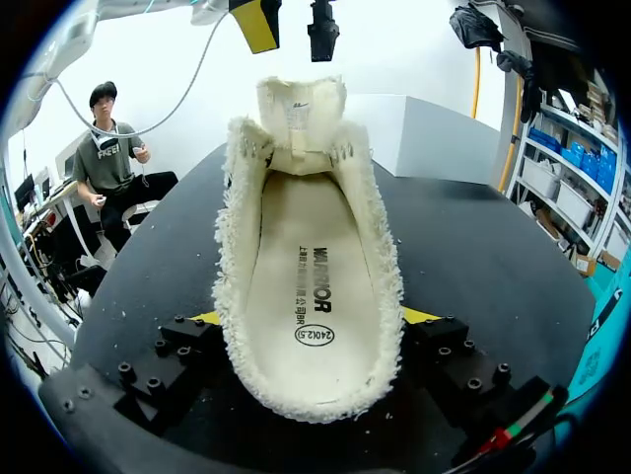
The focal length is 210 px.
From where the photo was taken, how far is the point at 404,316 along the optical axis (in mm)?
90

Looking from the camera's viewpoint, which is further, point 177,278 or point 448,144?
point 448,144

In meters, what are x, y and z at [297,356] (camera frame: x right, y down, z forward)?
(-0.008, 0.051, 0.076)

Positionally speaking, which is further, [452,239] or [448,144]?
[448,144]

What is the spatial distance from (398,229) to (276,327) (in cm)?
15.9

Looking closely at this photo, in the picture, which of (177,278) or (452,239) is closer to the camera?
(177,278)

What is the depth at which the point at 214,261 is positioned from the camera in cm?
15.4

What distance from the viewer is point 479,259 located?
0.535 feet

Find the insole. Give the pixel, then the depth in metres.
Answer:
(311,295), 0.104 metres

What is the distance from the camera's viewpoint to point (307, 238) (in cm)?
13.6

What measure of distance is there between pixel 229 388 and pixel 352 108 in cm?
57.7

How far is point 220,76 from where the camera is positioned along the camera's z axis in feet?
3.05

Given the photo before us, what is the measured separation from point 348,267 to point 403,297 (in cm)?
5.2

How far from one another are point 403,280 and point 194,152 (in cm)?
156.5

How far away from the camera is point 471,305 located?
0.395ft

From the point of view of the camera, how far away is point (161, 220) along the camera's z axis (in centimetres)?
20.3

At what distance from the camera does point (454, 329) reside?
64 millimetres

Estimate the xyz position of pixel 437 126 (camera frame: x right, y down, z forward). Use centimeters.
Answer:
(20.6, -18.4, 27.6)
